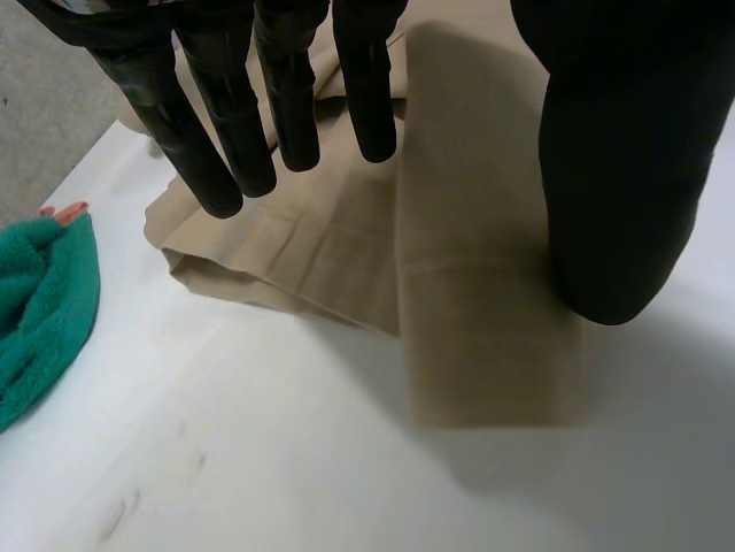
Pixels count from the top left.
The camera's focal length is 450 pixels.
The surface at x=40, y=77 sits 0.555 metres from the camera.
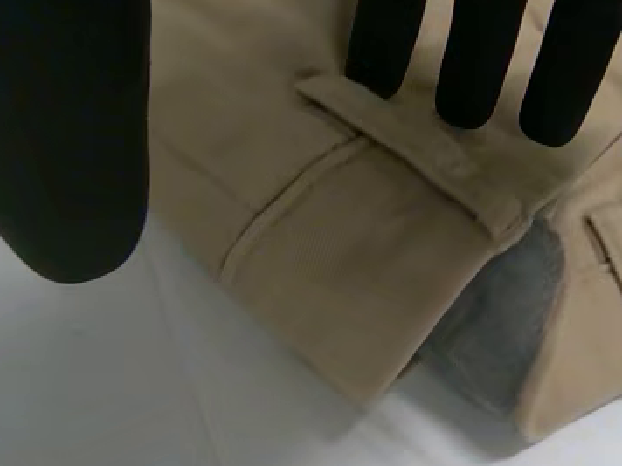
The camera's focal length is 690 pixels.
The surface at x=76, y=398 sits 0.120 metres from the camera.
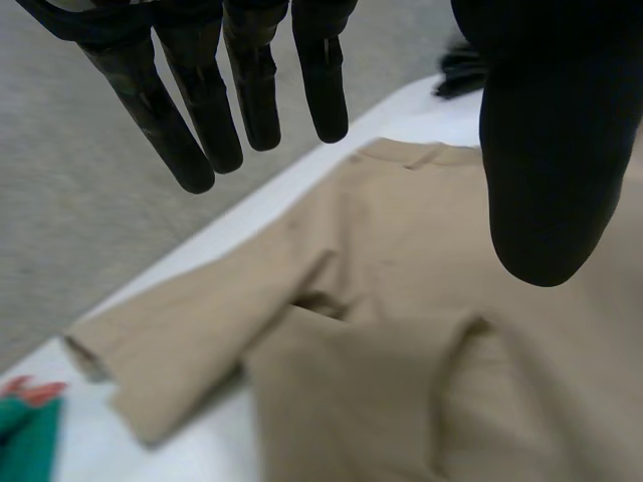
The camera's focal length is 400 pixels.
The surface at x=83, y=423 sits 0.330 metres from the camera.
